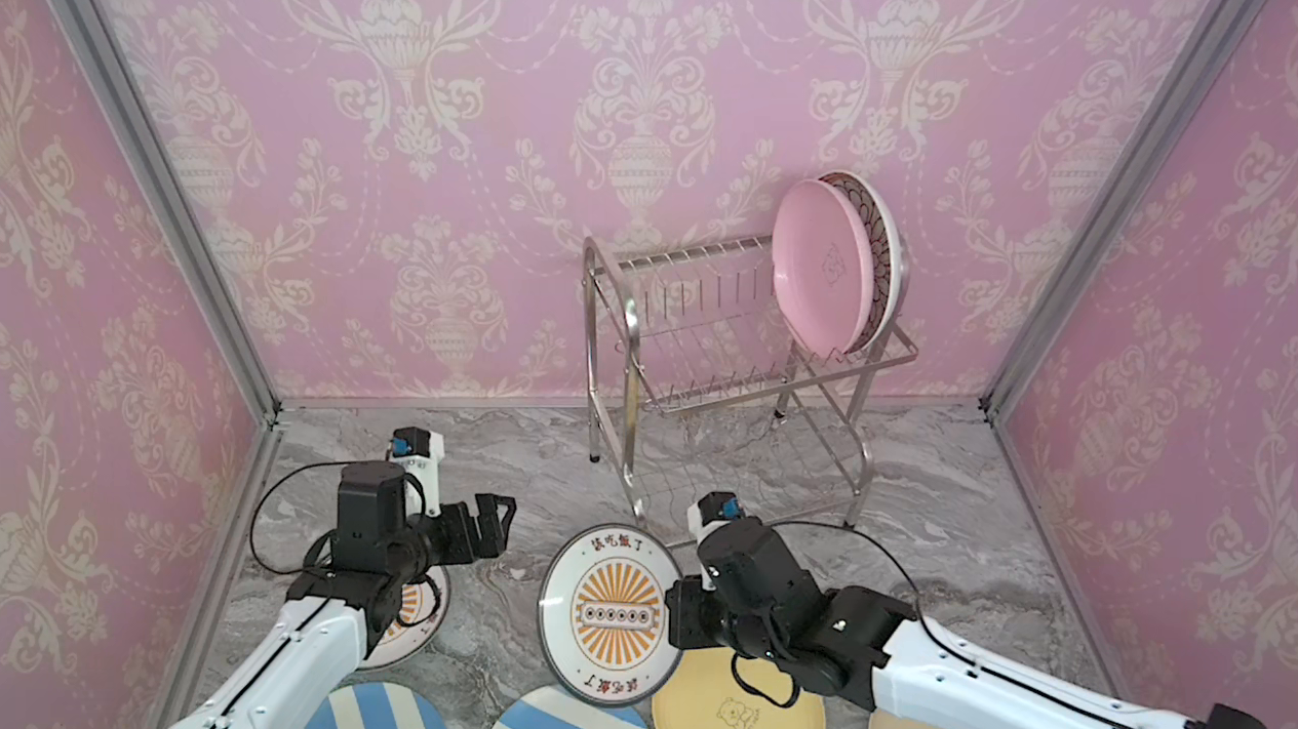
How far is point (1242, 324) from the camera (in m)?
0.806
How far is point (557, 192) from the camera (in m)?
0.987
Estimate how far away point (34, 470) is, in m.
0.771
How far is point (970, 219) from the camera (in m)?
1.017
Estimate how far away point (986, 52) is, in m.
0.851
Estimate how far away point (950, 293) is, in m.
1.112
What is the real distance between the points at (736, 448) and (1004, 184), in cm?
49.6
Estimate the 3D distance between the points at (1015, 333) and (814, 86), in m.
0.535
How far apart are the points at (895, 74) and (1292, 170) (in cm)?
39.9
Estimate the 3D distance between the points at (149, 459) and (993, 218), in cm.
114.4
